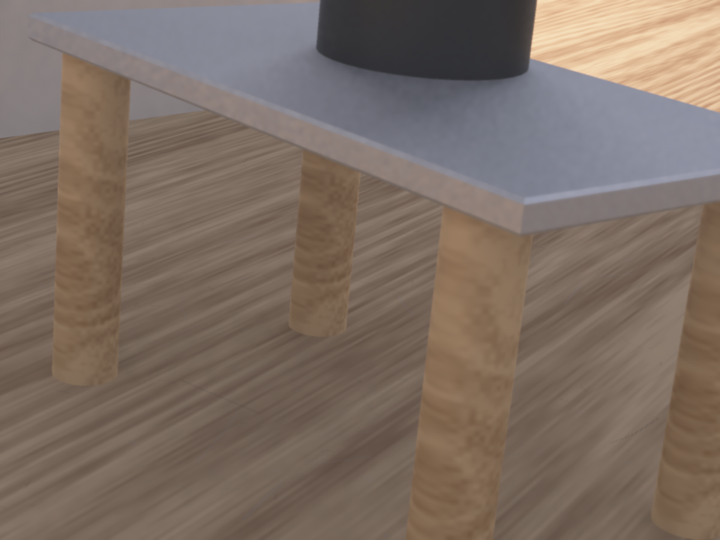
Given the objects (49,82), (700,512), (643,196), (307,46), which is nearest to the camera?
(643,196)

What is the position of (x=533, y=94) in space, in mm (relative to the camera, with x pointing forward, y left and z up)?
(407, -45, 46)

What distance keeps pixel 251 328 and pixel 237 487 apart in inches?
4.65

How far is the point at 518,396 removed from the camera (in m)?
0.492

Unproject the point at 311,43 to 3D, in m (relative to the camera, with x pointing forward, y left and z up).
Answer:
(0.446, 0.014, 0.065)

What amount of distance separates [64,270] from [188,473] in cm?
7.8

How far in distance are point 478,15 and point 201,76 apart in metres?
0.076

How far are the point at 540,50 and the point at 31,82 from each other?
1.479 feet

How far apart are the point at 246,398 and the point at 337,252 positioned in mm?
69

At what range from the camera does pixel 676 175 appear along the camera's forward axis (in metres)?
0.339

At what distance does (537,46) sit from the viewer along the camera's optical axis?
3.609 feet

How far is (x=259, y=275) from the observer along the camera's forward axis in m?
0.579

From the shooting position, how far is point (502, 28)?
41.6 centimetres

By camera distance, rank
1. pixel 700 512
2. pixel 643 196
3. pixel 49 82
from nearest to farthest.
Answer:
1. pixel 643 196
2. pixel 700 512
3. pixel 49 82

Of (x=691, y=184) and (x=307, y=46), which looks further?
(x=307, y=46)

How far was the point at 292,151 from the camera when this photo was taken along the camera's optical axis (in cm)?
75.8

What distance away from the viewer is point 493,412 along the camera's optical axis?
1.110ft

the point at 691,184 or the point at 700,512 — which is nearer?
the point at 691,184

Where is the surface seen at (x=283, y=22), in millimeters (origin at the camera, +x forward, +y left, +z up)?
(475, 23, 75)

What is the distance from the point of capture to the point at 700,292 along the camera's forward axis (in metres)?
0.394

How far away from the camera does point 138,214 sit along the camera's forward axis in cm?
63.8

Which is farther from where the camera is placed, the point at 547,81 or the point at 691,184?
the point at 547,81

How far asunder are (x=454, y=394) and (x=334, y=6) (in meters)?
0.133
